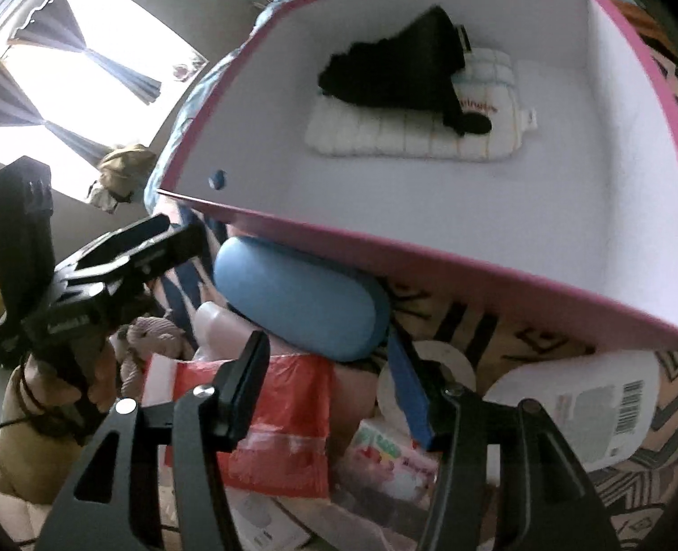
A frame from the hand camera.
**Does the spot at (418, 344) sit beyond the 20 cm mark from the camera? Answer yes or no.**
no

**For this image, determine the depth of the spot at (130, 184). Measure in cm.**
141.8 cm

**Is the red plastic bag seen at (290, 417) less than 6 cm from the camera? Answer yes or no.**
no

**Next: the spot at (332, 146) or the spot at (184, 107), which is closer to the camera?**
the spot at (332, 146)

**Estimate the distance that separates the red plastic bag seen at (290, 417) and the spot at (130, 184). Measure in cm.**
200.9 cm

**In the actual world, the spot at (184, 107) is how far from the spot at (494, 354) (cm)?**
121.1 cm

